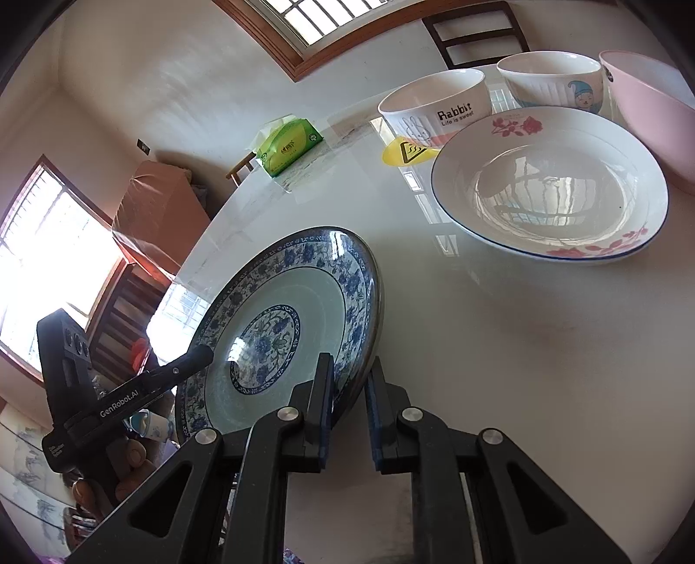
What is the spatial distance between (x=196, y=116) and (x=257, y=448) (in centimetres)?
202.6

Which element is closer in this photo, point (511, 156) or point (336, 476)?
point (336, 476)

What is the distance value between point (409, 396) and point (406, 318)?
46 millimetres

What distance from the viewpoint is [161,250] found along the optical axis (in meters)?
1.738

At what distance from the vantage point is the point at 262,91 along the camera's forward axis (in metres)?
1.064

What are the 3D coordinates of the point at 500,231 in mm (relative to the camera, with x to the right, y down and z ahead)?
(88, -36, 132)

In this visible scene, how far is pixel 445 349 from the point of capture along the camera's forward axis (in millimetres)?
130

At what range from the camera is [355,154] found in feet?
1.093

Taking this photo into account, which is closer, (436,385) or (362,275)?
(436,385)

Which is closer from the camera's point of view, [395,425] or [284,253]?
[395,425]

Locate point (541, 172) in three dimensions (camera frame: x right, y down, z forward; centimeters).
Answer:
(14.4, -9.1, 14.4)

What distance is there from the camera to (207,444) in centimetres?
6.1

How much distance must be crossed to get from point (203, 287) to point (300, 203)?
0.715 ft

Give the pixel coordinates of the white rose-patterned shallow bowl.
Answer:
(550, 187)

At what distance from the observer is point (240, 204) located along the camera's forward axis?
0.549 m

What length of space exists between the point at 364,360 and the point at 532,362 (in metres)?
0.079

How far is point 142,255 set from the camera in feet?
5.968

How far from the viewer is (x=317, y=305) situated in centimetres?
17.2
